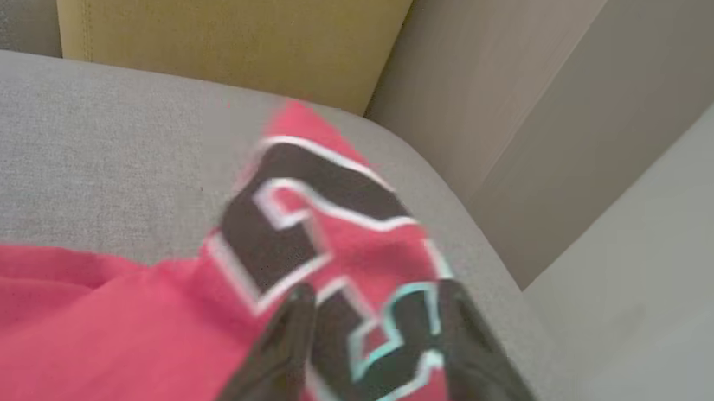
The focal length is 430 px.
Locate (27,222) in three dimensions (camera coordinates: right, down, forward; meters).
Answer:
(-0.132, 0.009, 0.172)

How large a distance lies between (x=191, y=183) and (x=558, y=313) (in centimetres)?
56.8

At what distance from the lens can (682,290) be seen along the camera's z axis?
47.4 centimetres

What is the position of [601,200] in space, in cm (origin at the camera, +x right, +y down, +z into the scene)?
(30.2, -0.1, 52.0)

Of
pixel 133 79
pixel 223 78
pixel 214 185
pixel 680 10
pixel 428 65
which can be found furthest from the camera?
pixel 428 65

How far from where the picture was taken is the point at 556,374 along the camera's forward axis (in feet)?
0.698

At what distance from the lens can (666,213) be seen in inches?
19.33

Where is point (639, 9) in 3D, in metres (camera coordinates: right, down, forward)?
(0.208, -0.140, 0.323)

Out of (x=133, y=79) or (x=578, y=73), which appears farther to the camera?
(x=578, y=73)

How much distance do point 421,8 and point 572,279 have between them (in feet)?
1.345

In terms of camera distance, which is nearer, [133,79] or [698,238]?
[133,79]

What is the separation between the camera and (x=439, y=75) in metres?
0.446

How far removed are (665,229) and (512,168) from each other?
0.246 meters

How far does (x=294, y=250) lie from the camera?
11.2 centimetres

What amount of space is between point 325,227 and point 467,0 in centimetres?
37.0

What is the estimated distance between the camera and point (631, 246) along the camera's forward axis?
1.717 ft

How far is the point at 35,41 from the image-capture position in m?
0.428

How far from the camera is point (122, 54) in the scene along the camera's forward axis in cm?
38.4

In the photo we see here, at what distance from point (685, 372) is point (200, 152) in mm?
572

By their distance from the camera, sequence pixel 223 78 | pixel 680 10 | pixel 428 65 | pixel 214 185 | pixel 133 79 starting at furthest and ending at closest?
1. pixel 428 65
2. pixel 223 78
3. pixel 680 10
4. pixel 133 79
5. pixel 214 185

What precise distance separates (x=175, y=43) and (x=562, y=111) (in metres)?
0.336

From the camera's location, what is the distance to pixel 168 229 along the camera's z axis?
19.7 centimetres

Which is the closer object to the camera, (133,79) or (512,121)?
(133,79)
